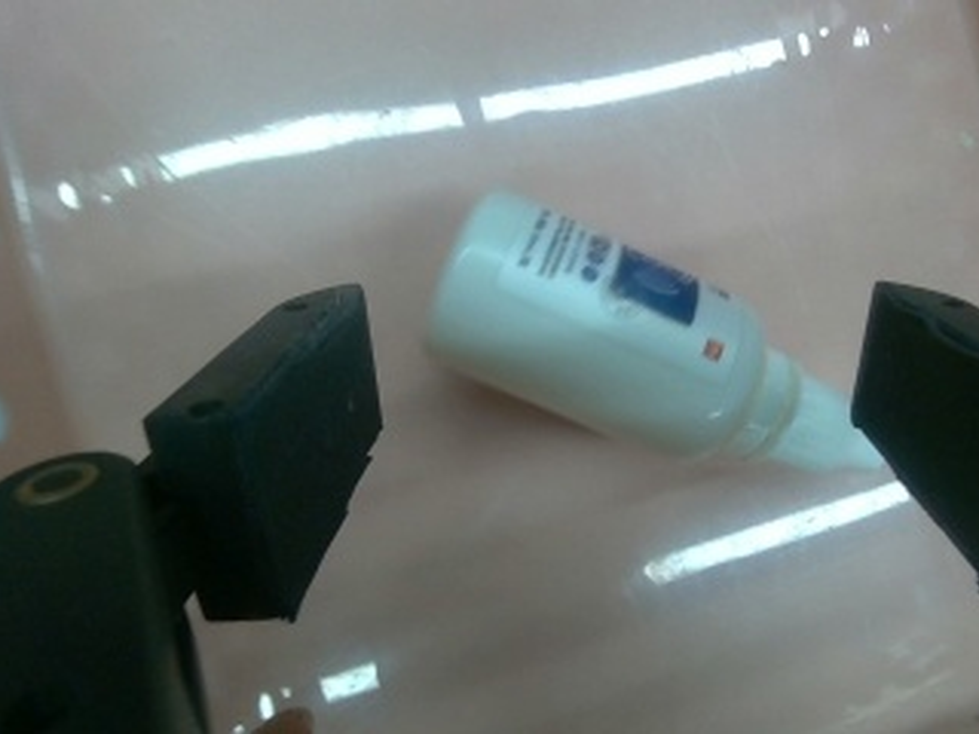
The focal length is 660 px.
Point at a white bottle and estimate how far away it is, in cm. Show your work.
Location: (573, 322)
Opposite edges: (629, 439), (700, 283)
Size in pixels = √((700 − 629)² + (439 − 283)²) = 171 px
Real size ≈ 2.7 cm
Distance = focal length × real size ÷ size in pixels = 660 × 2.7 ÷ 171 = 10.4 cm
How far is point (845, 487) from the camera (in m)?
0.139
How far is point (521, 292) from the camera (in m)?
0.100
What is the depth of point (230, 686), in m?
0.118
